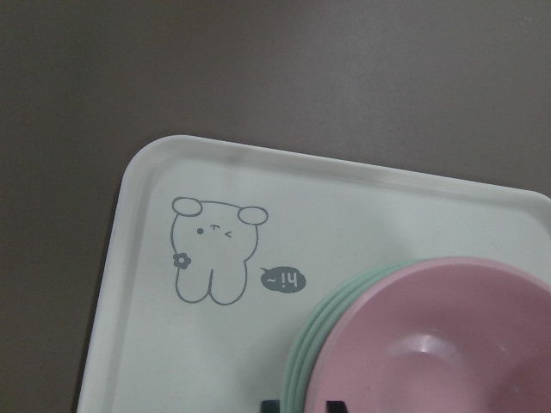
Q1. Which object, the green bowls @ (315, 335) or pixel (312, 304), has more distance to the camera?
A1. Pixel (312, 304), I'd say.

